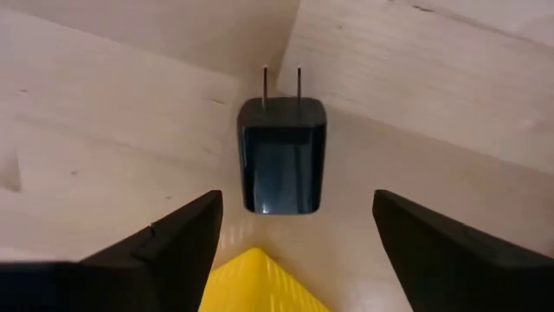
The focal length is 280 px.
<question>Robot, is the black plug adapter under 40 millimeters from your finger tips? (Y/N)</question>
<answer>Y.</answer>
